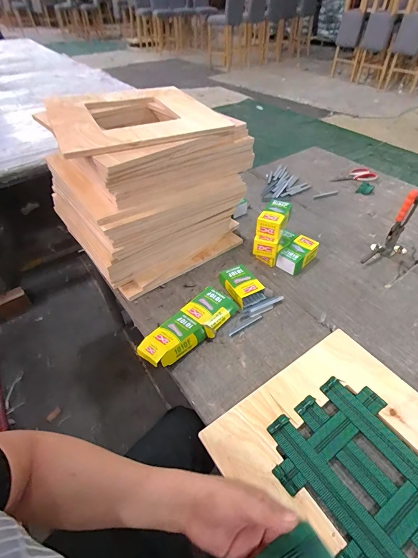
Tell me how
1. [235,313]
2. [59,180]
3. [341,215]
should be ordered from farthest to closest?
[341,215]
[59,180]
[235,313]

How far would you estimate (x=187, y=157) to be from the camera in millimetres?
729

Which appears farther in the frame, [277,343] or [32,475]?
[277,343]

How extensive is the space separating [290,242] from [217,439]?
0.59 meters

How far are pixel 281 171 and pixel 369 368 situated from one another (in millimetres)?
922

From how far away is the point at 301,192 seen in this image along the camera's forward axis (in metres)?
1.21

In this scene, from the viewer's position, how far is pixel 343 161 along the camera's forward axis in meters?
1.42

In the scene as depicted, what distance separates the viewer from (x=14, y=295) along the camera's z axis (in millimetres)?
1452

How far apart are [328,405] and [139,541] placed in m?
0.40

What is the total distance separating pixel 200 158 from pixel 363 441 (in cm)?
68.3

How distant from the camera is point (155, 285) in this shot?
2.782 ft

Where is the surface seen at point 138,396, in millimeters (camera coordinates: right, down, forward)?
(-279, 463, 1222)

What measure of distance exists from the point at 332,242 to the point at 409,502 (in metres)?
0.70

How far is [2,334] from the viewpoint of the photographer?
1.41 metres

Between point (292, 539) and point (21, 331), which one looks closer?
point (292, 539)

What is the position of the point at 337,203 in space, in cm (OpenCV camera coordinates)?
(47.4, -27.7, 114.7)

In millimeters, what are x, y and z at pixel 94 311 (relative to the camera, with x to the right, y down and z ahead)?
(-530, 150, 1436)

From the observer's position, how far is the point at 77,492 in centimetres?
37.7

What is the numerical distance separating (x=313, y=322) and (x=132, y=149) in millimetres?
572

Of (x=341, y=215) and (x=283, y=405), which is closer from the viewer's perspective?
(x=283, y=405)

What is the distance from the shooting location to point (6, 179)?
1.21 m

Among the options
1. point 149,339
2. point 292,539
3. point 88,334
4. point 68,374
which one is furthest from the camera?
point 88,334

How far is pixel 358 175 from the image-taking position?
4.231 ft
